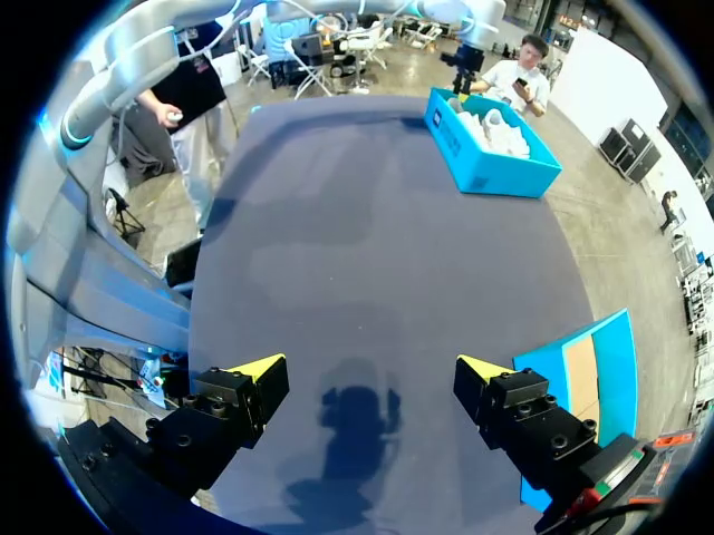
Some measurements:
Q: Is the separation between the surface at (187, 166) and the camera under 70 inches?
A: Yes
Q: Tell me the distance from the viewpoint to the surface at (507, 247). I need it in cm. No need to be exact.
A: It's 49 centimetres away.
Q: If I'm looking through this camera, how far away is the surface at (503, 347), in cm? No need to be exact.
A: The camera is 39 centimetres from the surface at (503, 347).
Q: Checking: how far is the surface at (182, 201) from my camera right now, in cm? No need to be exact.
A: 146 centimetres.
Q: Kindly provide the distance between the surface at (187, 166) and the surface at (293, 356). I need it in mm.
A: My estimate is 1135 millimetres.
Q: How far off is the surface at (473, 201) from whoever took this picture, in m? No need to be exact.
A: Depth: 0.53 metres.
